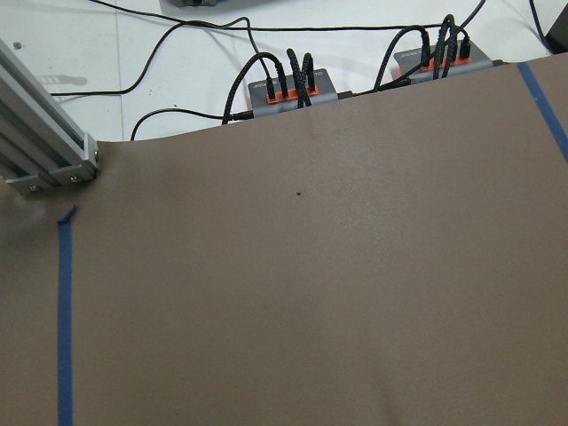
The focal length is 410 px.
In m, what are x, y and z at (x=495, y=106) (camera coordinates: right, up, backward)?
(0.177, 0.089, -0.345)

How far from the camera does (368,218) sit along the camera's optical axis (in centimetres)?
31.3

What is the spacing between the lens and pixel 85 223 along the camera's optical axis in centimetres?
32.4

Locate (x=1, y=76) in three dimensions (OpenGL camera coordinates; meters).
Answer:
(-0.162, 0.077, -0.233)

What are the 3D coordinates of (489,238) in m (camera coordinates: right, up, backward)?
(0.150, -0.020, -0.301)

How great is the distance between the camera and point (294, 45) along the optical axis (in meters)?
0.520

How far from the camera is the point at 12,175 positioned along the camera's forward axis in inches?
12.20

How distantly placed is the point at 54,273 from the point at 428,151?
306 mm

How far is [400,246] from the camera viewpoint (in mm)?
303

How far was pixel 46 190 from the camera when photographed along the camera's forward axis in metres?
0.335

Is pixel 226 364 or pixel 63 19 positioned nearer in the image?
pixel 226 364

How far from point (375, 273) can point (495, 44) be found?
382mm

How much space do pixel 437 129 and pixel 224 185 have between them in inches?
7.13

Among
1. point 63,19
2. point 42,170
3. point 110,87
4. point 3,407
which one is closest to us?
point 3,407

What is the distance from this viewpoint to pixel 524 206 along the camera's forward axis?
309 millimetres

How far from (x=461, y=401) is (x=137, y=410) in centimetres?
21.0

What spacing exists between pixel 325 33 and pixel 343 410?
442 millimetres

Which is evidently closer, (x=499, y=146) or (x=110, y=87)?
(x=499, y=146)

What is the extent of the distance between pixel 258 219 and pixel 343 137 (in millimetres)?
100

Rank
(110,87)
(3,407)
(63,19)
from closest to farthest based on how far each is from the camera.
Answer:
(3,407) → (110,87) → (63,19)

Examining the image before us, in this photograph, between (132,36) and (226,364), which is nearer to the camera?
(226,364)

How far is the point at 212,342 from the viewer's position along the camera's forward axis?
284mm

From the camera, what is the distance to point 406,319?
282mm
